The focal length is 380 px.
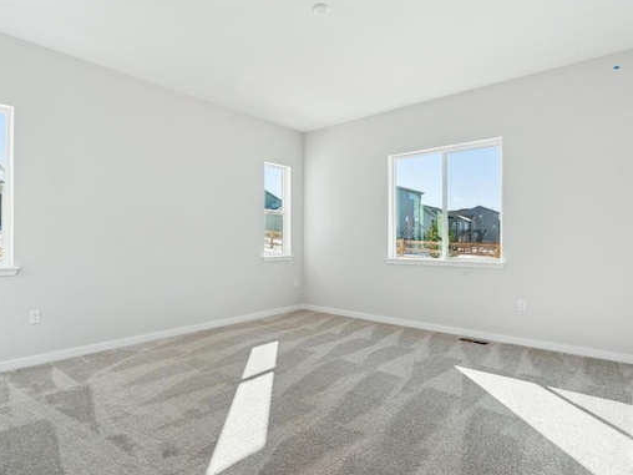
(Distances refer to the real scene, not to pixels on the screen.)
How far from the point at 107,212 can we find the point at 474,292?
4.10 m

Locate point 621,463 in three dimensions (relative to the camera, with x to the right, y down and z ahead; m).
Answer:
(1.58, 1.17, 1.99)

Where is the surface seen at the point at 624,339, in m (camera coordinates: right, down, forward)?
(2.82, 0.93, 3.49)

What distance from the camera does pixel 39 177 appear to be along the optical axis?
3423 millimetres

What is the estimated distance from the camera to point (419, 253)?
16.4 feet

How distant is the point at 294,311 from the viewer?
19.3 ft

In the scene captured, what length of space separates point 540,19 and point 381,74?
1.46m

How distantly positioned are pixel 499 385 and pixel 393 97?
11.0ft

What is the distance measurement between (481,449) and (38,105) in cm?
438

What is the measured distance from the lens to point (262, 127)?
5.49 meters

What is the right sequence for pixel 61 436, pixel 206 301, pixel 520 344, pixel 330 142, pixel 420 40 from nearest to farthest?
1. pixel 61 436
2. pixel 420 40
3. pixel 520 344
4. pixel 206 301
5. pixel 330 142

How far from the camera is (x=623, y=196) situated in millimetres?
3478

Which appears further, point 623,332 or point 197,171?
point 197,171

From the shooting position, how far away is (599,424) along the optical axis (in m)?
2.38

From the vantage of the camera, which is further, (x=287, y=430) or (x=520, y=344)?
(x=520, y=344)

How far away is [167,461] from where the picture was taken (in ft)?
6.45

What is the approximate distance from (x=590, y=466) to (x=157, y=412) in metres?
2.51

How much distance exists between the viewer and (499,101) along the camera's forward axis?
4190mm

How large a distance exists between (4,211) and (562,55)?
528cm

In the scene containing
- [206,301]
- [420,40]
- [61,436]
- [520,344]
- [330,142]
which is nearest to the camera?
[61,436]

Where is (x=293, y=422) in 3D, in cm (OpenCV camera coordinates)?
(-14, 115, 239)

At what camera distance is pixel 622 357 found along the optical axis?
350 cm

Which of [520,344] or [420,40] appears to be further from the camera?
[520,344]
